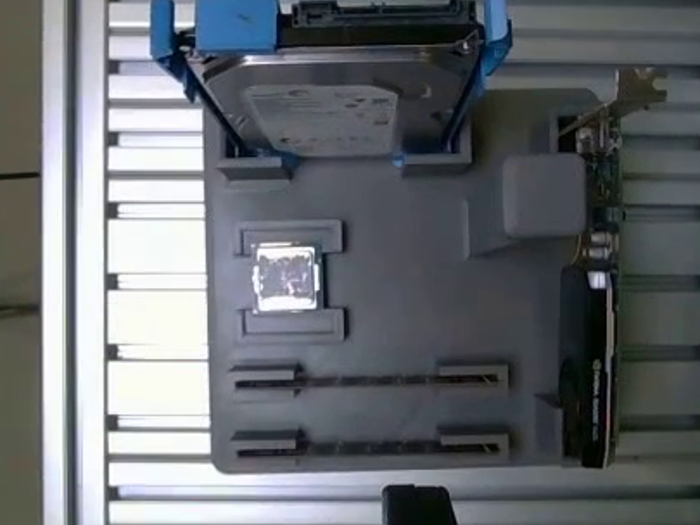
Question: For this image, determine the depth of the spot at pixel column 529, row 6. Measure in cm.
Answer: 37.9

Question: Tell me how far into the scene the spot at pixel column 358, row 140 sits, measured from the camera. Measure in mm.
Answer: 330

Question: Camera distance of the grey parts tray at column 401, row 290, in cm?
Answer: 36.8

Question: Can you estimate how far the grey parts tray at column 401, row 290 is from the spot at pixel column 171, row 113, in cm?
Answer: 15.9

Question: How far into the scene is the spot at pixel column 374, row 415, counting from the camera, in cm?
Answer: 36.6

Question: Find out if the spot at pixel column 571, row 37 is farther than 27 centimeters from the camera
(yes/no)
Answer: Yes.

